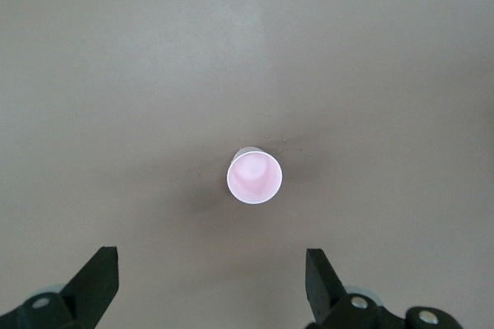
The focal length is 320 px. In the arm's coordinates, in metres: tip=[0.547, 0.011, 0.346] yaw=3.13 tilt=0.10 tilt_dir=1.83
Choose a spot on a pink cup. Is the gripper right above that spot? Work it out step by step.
Pink cup: pixel (253, 176)
Spot straight below the gripper: (220, 132)
Error right in the image: about 0.052 m
Error up in the image: about -0.073 m
Image right, in the arm's axes = (cos(yaw), sin(yaw)) = (cos(3.13), sin(3.13)) = (-1.000, 0.012)
Image up, in the arm's axes = (-sin(yaw), cos(yaw)) = (-0.012, -1.000)
Move = error right * image right + error up * image up = 0.052 * (-1.000, 0.012) + (-0.073) * (-0.012, -1.000) = (-0.051, 0.074) m
Target = tip + move = (0.547, 0.011) + (-0.051, 0.074) = (0.496, 0.085) m
Length of the move = sqrt((-0.051)^2 + 0.074^2) = 0.090 m
Lined up (within 0.02 m)? 0.090 >= 0.02, so no
